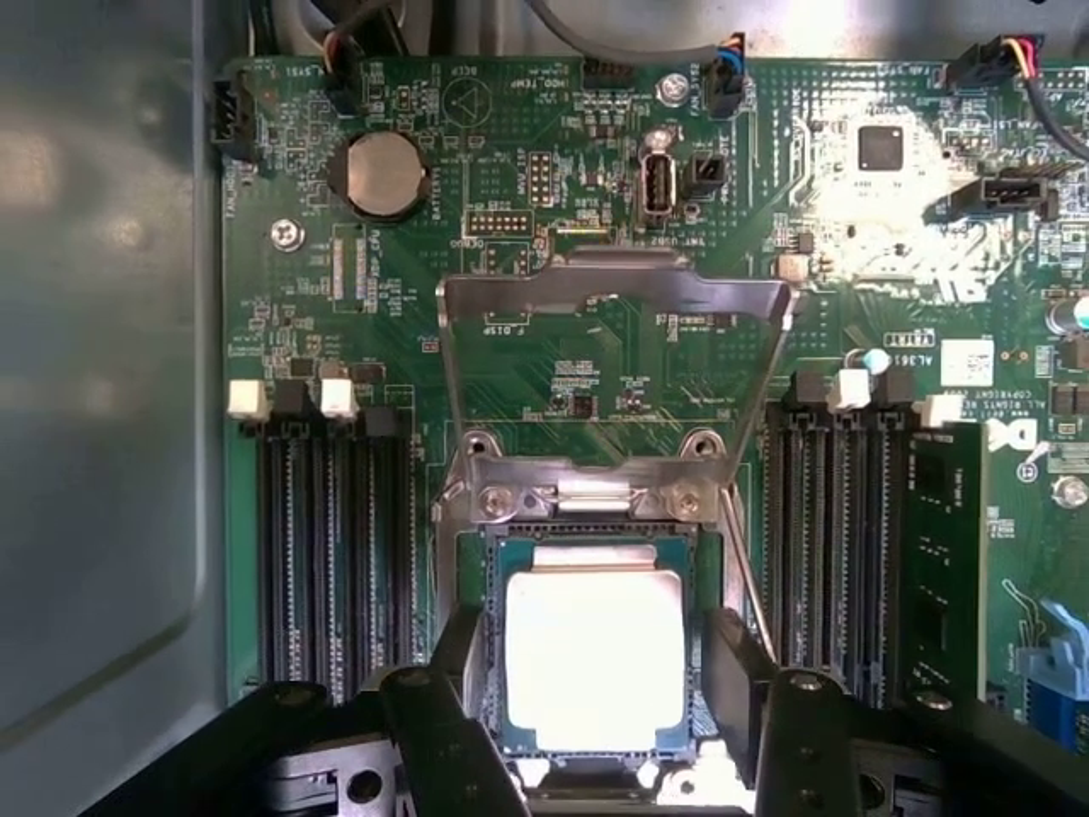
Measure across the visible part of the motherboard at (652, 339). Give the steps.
Real span ≈ 16.8 cm
Edge pixels: (652, 67), (652, 751)
Span in pixels = 751 - 67 = 684 px
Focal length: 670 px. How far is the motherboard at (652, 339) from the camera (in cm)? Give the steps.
Distance = focal length * real span / span in pixels = 670 * 16.8 / 684 = 16.5 cm
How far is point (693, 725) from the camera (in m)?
0.163
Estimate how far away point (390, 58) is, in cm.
16.5
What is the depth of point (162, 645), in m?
0.145
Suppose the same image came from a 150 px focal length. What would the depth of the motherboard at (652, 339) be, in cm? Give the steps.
Distance = focal length * real span / span in pixels = 150 * 16.8 / 684 = 3.7 cm
